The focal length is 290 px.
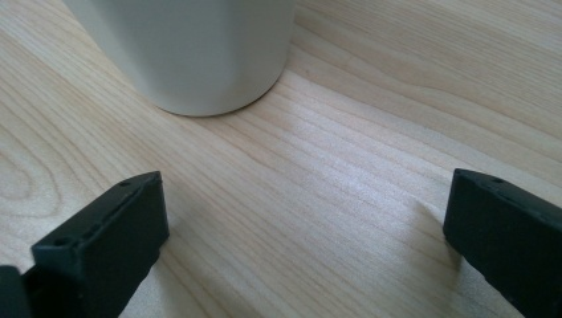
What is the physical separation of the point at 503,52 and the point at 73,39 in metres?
0.20

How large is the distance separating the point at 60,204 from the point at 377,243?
0.356 feet

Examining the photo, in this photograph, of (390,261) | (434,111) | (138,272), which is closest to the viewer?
(138,272)

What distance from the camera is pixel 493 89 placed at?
0.12 meters

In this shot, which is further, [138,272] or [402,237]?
[402,237]

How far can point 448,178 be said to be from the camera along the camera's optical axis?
10.4 cm

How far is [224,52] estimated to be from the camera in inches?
3.41

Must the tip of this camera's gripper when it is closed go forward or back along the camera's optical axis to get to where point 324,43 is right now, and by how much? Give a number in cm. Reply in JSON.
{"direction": "forward", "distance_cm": 2.2}

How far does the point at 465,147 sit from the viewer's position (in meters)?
0.11

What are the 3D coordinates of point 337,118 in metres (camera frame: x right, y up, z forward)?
(0.023, 0.016, 0.115)

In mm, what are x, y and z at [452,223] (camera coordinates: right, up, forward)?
(48, -18, 80)

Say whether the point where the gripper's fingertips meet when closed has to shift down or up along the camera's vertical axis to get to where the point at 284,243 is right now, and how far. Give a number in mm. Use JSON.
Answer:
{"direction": "down", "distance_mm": 21}

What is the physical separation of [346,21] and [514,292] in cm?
12.6

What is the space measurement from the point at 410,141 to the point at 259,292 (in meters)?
0.08

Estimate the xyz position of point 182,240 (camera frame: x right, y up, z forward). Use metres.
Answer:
(-0.032, -0.027, 0.094)

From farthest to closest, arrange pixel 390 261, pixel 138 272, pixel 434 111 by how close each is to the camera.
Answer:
pixel 434 111 > pixel 390 261 > pixel 138 272

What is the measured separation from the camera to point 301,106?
4.65 inches

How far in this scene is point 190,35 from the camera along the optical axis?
0.08 meters

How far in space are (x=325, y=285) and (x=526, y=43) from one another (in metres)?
0.15

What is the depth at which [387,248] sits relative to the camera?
0.09 meters

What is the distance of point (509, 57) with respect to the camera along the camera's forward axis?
0.427 feet

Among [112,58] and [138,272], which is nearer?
[138,272]

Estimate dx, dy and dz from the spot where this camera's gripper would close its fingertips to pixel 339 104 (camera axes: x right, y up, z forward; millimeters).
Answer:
(16, 29, 6)

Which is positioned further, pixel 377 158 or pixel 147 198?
pixel 377 158

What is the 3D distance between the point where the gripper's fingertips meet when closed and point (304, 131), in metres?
0.02

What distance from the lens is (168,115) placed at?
11.6 cm

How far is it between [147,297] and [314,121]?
0.273ft
